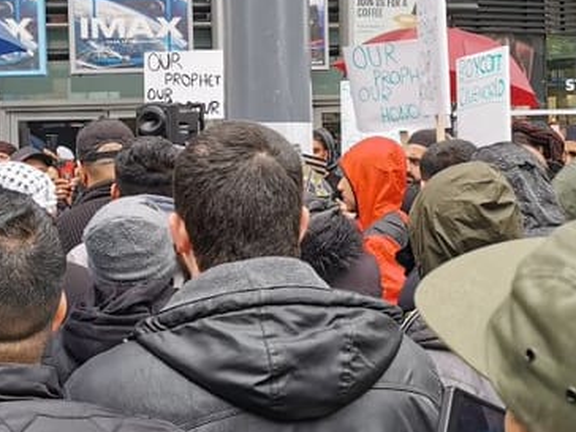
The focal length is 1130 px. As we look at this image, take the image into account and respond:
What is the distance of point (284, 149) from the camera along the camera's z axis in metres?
2.53

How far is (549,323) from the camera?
116 cm

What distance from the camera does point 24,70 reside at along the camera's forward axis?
1403 cm

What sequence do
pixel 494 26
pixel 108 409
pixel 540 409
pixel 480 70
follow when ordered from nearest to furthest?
pixel 540 409
pixel 108 409
pixel 480 70
pixel 494 26

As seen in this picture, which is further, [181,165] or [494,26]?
[494,26]

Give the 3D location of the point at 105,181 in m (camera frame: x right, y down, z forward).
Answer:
(-0.89, -0.17, 5.52)

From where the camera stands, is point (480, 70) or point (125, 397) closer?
point (125, 397)

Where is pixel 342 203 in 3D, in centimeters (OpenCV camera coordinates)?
(30, -7, 613)

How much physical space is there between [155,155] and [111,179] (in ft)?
3.93

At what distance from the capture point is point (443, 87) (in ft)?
23.4

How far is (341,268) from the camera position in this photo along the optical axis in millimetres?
3983

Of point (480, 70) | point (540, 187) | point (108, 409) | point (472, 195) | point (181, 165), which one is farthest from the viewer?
point (480, 70)

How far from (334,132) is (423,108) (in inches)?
337

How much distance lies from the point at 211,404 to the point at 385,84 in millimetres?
6132

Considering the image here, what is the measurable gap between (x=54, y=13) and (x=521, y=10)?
22.8ft

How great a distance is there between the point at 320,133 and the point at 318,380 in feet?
20.7

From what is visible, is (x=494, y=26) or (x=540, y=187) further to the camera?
(x=494, y=26)

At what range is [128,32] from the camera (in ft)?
47.3

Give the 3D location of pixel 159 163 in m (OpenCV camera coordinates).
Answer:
(-0.50, -0.20, 4.39)

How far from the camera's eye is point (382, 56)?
26.0 feet

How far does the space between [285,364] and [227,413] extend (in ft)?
0.48

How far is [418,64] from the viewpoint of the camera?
7.78 m

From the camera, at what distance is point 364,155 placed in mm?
5753
